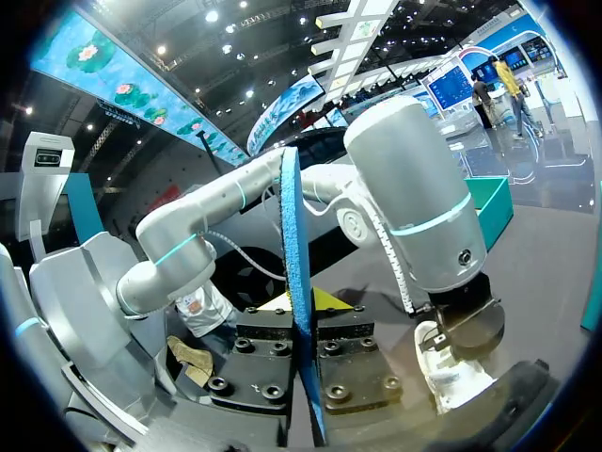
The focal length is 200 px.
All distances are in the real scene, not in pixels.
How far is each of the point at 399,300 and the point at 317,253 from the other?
2.242 metres

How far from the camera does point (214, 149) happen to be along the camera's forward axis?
667.9cm

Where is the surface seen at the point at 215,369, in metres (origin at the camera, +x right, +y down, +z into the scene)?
(-0.792, 1.346, 1.250)

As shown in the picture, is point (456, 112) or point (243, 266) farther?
point (456, 112)

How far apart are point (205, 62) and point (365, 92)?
6052 millimetres

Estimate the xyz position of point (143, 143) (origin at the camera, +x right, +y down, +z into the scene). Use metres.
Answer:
(-5.449, -2.482, 4.721)

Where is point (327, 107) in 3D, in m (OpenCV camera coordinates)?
(0.845, -4.143, 6.724)

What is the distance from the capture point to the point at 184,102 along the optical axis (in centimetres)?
436.7

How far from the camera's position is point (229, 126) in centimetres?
657.9

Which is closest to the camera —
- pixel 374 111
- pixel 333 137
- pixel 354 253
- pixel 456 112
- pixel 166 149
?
pixel 374 111

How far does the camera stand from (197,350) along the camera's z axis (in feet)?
4.591

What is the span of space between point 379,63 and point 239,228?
8487 millimetres

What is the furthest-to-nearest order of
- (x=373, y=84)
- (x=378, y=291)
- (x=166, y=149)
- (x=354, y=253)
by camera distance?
(x=373, y=84)
(x=166, y=149)
(x=354, y=253)
(x=378, y=291)

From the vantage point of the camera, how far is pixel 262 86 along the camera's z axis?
18.833ft

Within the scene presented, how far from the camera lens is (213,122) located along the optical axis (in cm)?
601.2

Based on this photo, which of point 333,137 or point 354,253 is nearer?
point 354,253

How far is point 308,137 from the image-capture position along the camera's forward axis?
8.485ft

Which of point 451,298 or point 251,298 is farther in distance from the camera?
point 251,298

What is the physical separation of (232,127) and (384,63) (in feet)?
22.116

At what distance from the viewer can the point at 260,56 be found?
447.0 cm

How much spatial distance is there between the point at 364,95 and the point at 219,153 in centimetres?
616.7

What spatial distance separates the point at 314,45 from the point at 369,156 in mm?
7236

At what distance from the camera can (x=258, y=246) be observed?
8.541 ft
